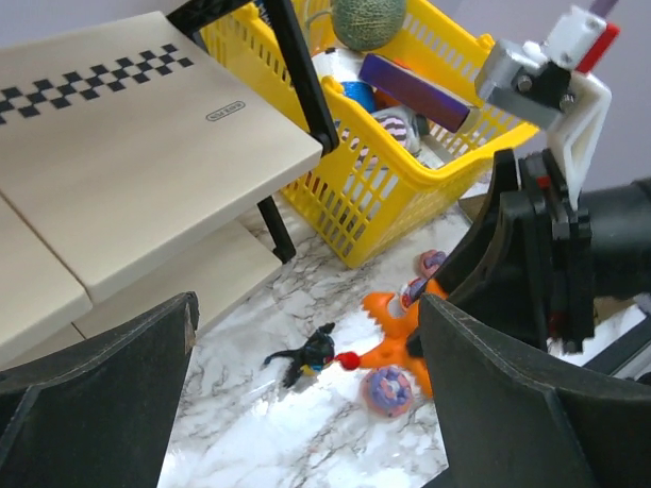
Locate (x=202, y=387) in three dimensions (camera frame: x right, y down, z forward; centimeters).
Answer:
(-13.7, 16.0, 46.0)

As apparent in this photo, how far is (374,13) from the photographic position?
58.7 cm

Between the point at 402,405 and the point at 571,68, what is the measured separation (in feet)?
1.346

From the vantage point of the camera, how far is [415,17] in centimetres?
65.2

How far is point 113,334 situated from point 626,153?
88.0 cm

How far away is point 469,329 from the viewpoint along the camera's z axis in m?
0.105

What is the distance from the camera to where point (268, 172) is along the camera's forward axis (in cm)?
34.9

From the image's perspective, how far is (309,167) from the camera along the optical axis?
38.3cm

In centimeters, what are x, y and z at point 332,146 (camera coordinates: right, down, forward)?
(0.7, -9.5, 40.7)

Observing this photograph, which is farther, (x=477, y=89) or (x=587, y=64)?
(x=477, y=89)

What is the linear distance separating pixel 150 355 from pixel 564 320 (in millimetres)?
198

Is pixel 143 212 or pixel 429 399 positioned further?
pixel 429 399

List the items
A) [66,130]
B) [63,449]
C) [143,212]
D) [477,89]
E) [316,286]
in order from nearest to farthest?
[63,449]
[477,89]
[143,212]
[66,130]
[316,286]

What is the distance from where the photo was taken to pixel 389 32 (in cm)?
61.6

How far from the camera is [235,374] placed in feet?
1.565

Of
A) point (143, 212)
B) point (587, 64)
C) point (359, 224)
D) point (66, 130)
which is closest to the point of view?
point (587, 64)

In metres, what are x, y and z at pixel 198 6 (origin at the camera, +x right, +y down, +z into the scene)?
(-0.128, -0.238, 0.417)

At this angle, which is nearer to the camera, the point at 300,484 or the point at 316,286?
the point at 300,484

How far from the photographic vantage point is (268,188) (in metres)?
0.351

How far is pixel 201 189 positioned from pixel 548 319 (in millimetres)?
250

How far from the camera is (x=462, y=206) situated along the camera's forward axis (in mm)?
733

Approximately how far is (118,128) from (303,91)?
0.545ft

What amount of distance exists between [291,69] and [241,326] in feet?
0.986
